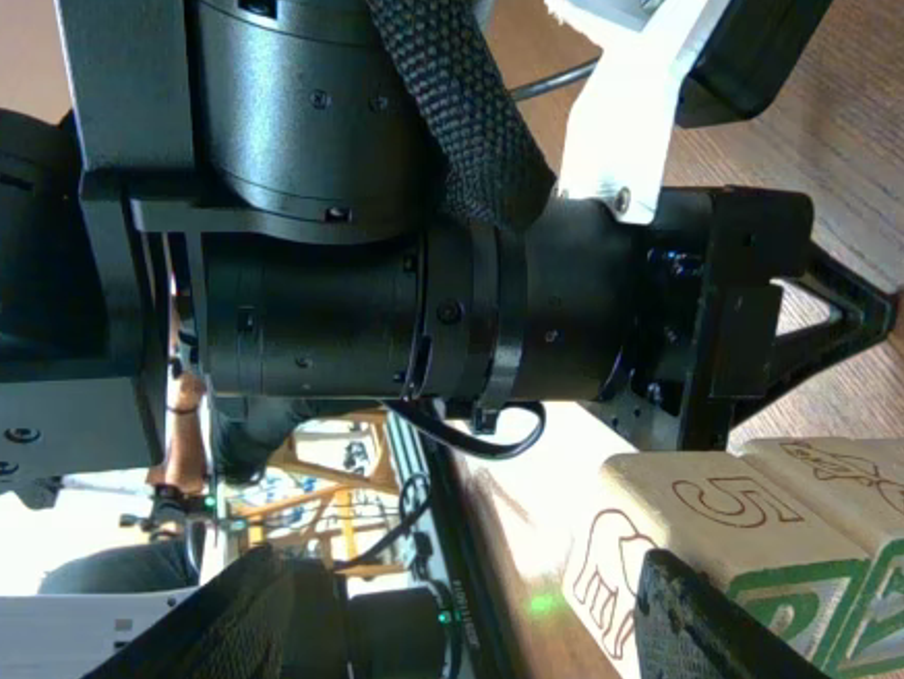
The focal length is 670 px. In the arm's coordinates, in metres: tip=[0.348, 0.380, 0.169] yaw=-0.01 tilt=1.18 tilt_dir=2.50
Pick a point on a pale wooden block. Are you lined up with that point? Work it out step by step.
Pale wooden block: at (882, 502)
Spot straight below the gripper: (606, 566)
Offset right in the picture ≈ 0.019 m
Offset up in the picture ≈ 0.010 m
Picture right, in the arm's axes = (cos(yaw), sin(yaw)) = (cos(-0.01), sin(-0.01)) = (1.000, -0.010)
Picture up, in the arm's axes = (-sin(yaw), cos(yaw)) = (0.010, 1.000)
Move = offset right * picture right + offset up * picture up = 0.019 * (1.000, -0.010) + 0.010 * (0.010, 1.000) = (0.019, 0.010) m
New position = tip + move = (0.348, 0.380) + (0.019, 0.010) = (0.367, 0.390) m
Distance to move = sqrt(0.019^2 + 0.010^2) = 0.021 m
Lined up (within 0.02 m)? 0.021 >= 0.02, so no
